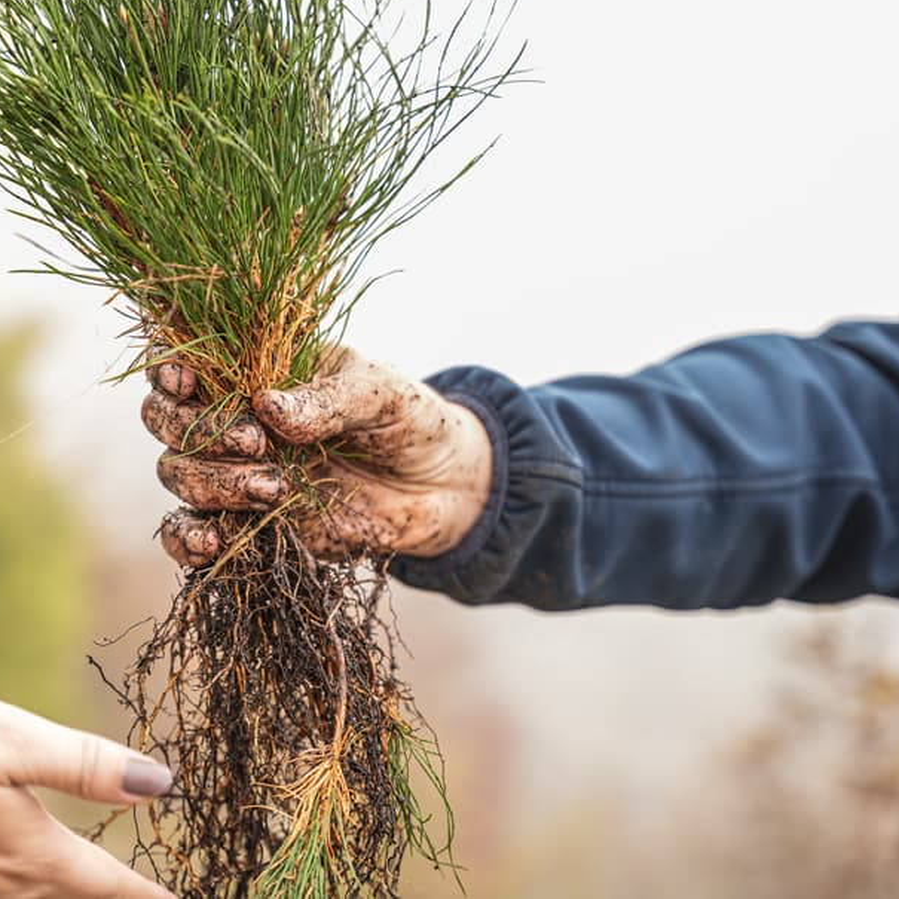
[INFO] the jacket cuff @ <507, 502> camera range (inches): 27
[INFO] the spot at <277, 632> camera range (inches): 24
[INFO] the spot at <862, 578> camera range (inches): 30
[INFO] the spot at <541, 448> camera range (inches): 27
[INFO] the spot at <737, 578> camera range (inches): 30
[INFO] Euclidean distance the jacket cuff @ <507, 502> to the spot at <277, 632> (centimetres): 12
